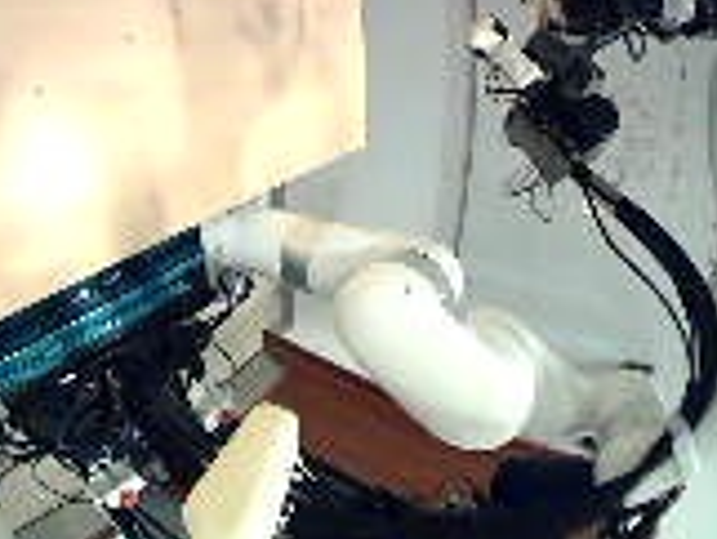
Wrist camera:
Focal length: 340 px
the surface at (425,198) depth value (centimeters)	120.8
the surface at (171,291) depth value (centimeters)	41.6
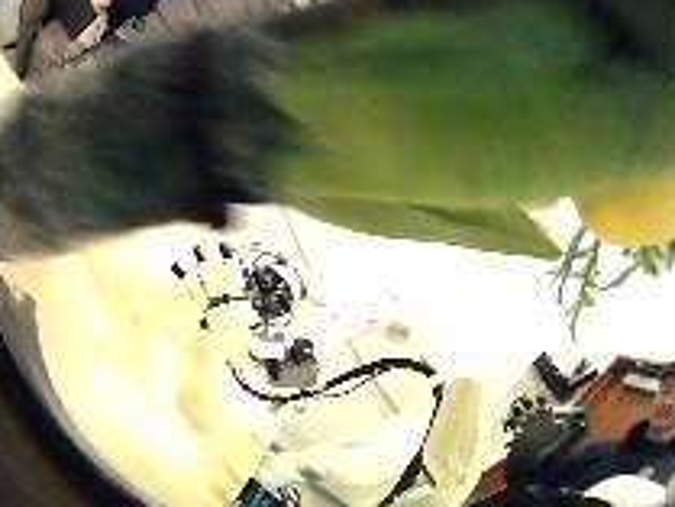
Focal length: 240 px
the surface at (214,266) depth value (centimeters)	37.4
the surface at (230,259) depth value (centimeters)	37.2
